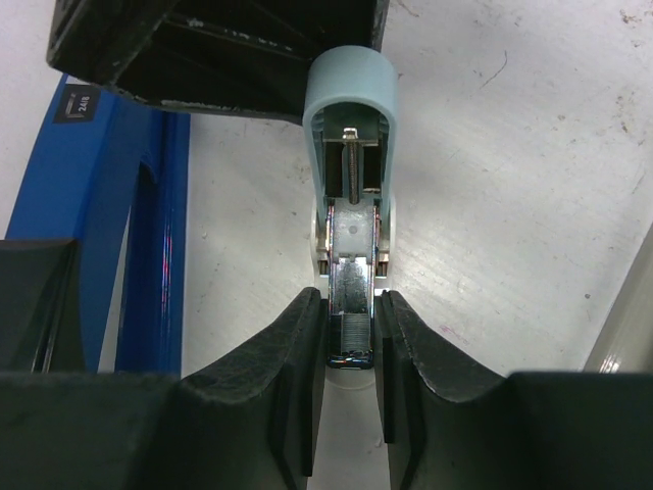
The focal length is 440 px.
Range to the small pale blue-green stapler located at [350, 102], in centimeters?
11.6 cm

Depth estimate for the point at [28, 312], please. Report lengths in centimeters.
11.4 cm

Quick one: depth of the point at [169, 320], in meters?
0.165 m

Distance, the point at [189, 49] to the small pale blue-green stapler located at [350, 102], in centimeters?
4.0 cm

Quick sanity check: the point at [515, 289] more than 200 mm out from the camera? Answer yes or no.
No

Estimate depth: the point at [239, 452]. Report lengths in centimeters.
5.4 cm

